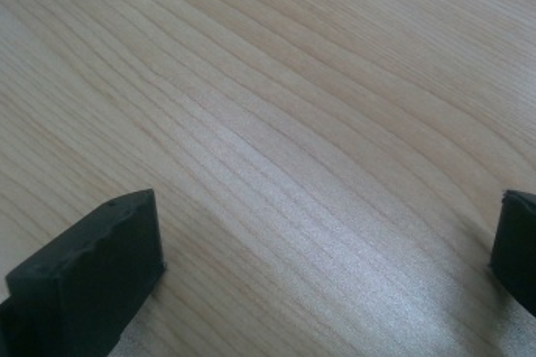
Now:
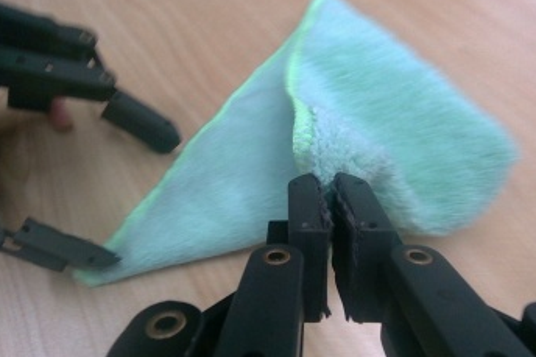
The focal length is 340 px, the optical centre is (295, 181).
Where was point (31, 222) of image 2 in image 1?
moved
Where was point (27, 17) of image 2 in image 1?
moved
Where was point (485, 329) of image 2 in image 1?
on the gripper
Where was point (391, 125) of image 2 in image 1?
out of view
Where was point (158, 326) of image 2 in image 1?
on the gripper
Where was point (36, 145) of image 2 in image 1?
out of view
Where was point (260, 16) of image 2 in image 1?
out of view
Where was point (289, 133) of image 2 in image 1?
out of view
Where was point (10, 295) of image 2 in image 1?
out of view
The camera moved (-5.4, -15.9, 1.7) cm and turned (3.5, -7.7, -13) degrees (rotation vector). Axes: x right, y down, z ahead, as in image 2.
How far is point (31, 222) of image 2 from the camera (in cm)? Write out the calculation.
In image 1: it moved, so can't triangulate
Estimated depth ~ 13.2 cm
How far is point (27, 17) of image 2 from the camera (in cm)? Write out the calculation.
In image 1: it moved, so can't triangulate
Estimated depth ~ 15.3 cm
